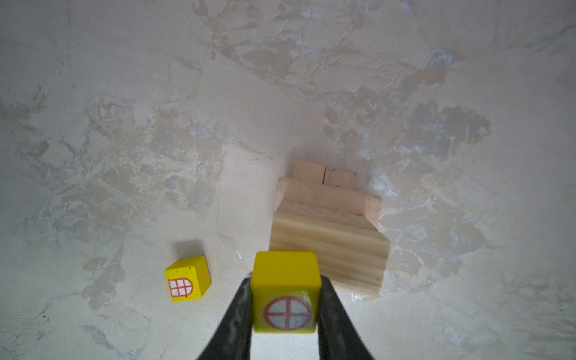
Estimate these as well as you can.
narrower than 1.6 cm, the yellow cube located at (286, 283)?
No.
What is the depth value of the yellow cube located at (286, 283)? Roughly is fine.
8 cm.
